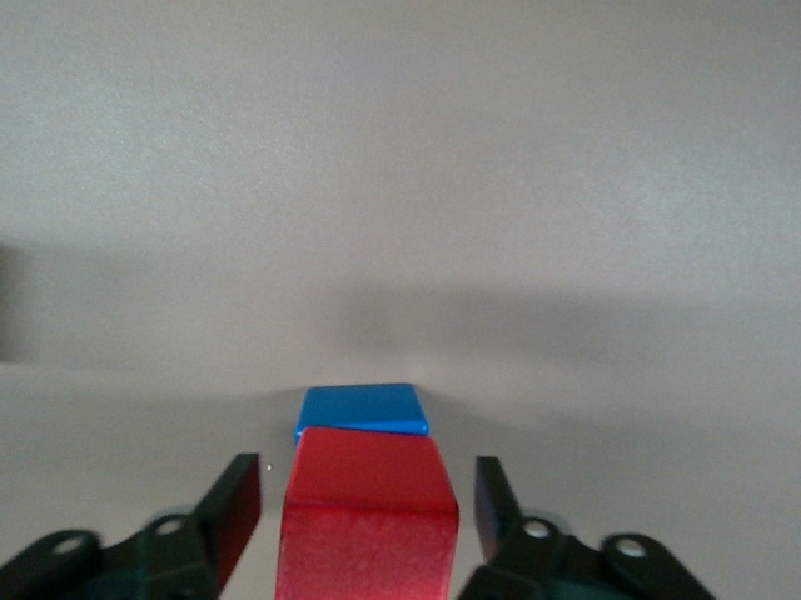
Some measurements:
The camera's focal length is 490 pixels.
Input: How distant is the blue cube at pixel <388, 406> from the gripper fingertips? Use cm. Number only.
Output: 4.0
Input: Please say distance from gripper finger tip until the red block at pixel <371, 511>. Use cm. Number only.
Output: 3.0
